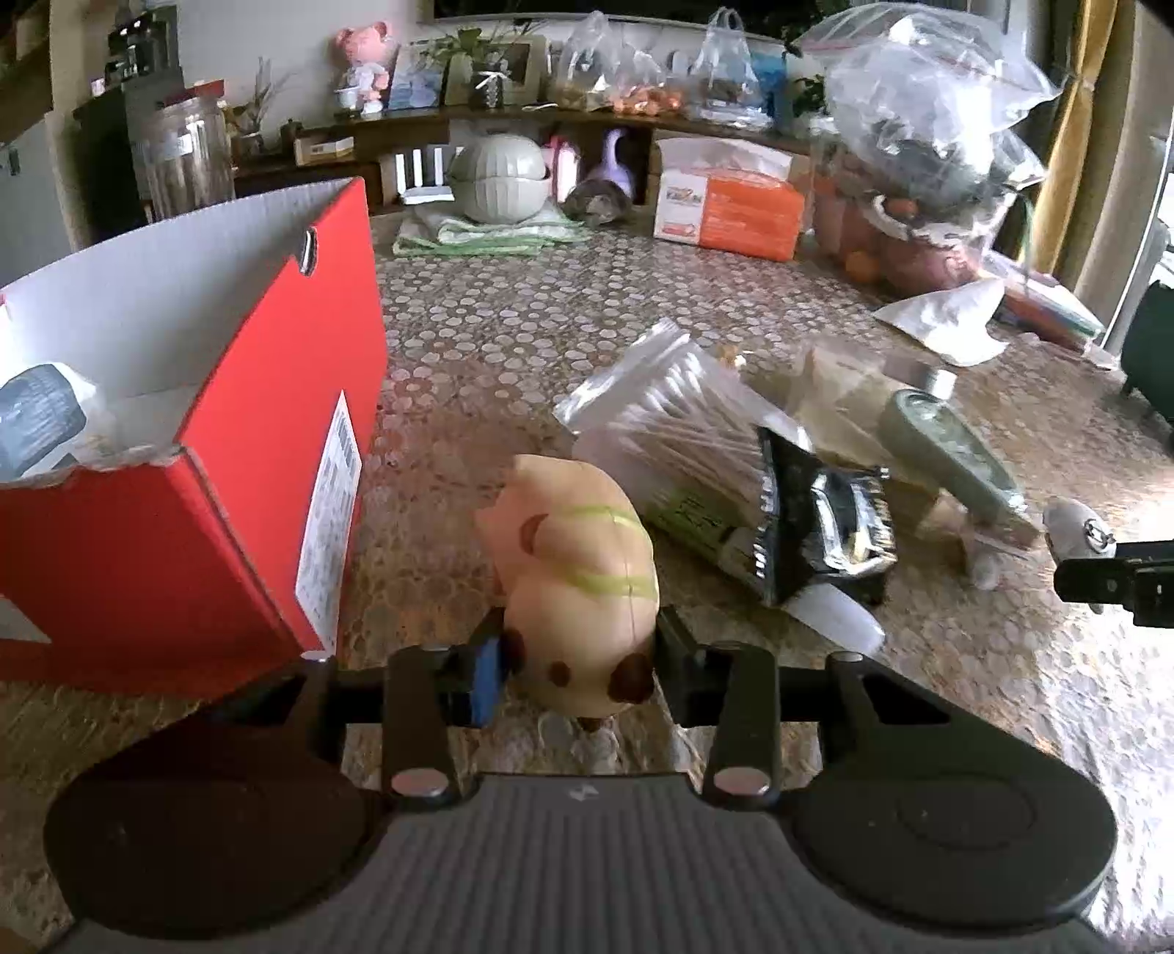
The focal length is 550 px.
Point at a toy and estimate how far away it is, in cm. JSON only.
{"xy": [569, 544], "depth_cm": 13.4}
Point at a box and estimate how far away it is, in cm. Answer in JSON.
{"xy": [181, 564], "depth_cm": 9.6}
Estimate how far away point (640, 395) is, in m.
0.216
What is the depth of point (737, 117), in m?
1.337
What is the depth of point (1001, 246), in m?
1.166
